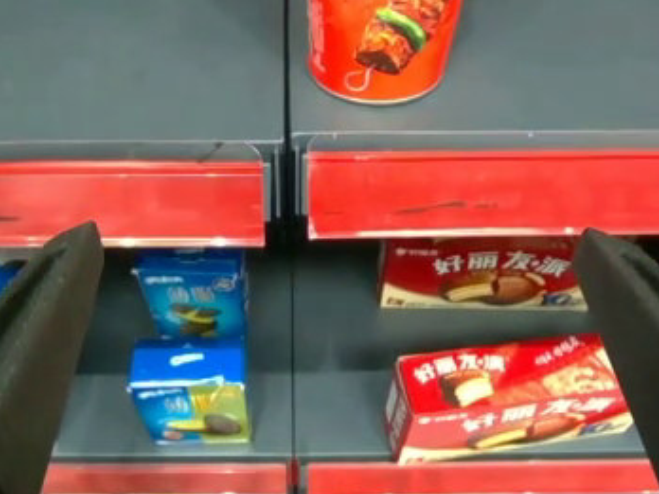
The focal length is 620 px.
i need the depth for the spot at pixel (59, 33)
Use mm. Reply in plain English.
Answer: It's 324 millimetres away.
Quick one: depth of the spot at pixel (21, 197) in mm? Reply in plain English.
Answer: The spot at pixel (21, 197) sits about 272 millimetres away.
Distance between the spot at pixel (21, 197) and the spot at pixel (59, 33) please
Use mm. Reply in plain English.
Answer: Roughly 105 millimetres in a straight line.
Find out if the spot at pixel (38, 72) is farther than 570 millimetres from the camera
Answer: No
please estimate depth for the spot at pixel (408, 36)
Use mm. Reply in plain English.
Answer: I'd say 278 millimetres.
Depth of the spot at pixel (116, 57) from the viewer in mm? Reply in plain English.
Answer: Looks like 312 millimetres.
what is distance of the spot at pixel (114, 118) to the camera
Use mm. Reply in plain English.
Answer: About 284 millimetres from the camera.
